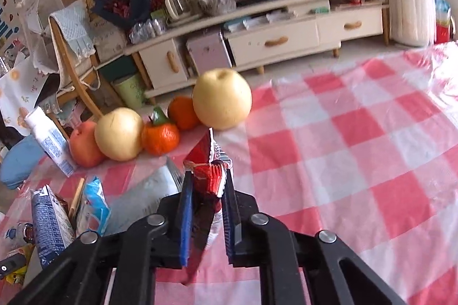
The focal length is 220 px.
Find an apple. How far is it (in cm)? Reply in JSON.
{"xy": [221, 93], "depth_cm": 26.8}
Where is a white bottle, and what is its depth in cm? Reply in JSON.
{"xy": [45, 132], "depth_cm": 30.0}
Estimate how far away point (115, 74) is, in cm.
146.3
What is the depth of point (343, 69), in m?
0.32
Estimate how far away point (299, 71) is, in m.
1.23
